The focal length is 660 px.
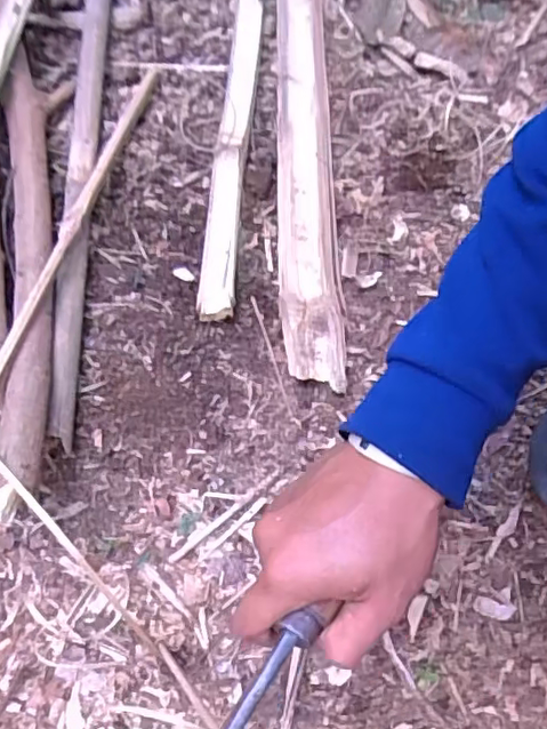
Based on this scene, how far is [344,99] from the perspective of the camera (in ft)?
2.123

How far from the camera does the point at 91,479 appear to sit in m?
0.518

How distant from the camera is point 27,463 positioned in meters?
0.447

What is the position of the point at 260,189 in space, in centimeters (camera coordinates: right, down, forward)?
(-0.9, -14.8, 60.8)

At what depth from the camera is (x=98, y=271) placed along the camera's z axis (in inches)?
23.02

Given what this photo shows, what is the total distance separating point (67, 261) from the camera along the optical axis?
552 mm

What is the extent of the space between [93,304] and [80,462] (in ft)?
0.438

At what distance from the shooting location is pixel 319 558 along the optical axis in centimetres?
29.5

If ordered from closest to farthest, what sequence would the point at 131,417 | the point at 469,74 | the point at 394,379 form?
the point at 394,379 < the point at 131,417 < the point at 469,74

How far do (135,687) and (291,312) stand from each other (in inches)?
12.07

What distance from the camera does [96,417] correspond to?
1.744 feet

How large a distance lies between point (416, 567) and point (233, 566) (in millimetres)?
216

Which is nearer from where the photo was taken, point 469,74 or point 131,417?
point 131,417

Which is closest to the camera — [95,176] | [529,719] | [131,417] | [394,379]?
[394,379]

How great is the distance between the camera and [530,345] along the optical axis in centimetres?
30.6

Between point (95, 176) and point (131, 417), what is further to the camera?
point (95, 176)

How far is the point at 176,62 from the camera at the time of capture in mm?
680

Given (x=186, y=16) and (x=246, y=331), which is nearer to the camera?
(x=246, y=331)

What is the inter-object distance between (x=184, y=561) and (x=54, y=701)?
131mm

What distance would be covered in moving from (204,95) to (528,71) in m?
0.311

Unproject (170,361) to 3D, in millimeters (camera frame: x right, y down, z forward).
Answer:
(-81, 2, 542)

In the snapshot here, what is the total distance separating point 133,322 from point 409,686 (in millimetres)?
356

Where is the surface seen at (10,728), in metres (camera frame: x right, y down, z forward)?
(-0.187, 0.261, 0.456)
